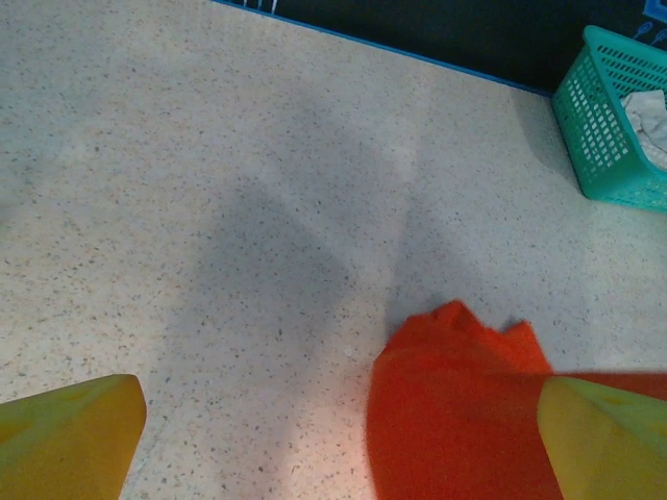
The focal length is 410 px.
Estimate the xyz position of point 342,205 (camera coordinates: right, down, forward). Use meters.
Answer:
(0.009, -0.046, 0.426)

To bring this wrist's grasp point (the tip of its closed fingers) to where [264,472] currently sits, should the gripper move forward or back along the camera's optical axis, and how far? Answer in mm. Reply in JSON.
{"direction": "forward", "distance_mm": 207}

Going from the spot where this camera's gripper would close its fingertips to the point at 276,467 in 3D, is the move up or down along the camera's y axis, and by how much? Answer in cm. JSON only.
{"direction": "down", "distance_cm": 13.0}

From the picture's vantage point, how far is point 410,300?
404 millimetres

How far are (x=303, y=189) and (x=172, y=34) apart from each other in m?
0.233

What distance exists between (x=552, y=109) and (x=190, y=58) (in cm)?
53.5

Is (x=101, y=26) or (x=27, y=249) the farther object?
(x=101, y=26)

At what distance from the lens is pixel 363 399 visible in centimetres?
34.7

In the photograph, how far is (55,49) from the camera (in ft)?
1.284

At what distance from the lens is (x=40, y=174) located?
1.106 ft

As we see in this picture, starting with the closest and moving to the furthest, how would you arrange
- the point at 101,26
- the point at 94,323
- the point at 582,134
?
the point at 94,323
the point at 101,26
the point at 582,134

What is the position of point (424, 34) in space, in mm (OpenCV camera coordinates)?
(130, -305, 573)

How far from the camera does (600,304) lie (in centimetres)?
49.2

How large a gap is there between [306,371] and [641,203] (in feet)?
1.787

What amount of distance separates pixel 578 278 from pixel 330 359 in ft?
1.129

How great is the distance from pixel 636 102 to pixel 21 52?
0.829 meters

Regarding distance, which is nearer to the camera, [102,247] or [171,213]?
[102,247]

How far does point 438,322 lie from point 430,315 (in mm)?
14

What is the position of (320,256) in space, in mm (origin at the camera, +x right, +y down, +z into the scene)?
(-13, 7, 392)

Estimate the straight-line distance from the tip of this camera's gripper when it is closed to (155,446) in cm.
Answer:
25.3

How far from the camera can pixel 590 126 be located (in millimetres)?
547

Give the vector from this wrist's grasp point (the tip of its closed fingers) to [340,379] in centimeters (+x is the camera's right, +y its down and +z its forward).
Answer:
(0.5, 7.8, 25.5)

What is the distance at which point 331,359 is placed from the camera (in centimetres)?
35.3

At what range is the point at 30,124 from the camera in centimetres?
35.2

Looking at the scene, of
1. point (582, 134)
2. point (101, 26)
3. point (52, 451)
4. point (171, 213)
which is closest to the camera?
point (52, 451)

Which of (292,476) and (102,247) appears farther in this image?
(102,247)

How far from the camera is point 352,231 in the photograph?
416mm
